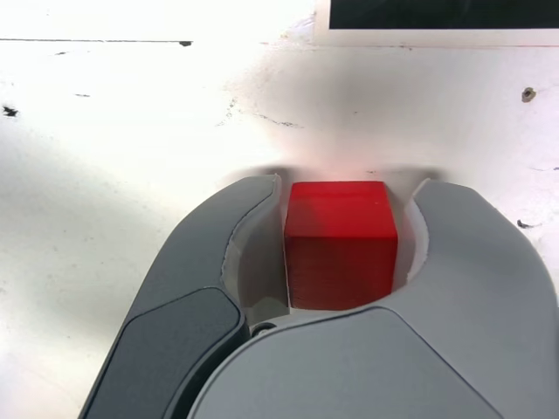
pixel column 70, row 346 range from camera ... 0.257 metres
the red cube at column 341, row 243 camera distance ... 0.120 metres
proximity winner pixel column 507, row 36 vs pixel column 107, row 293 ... pixel column 507, row 36
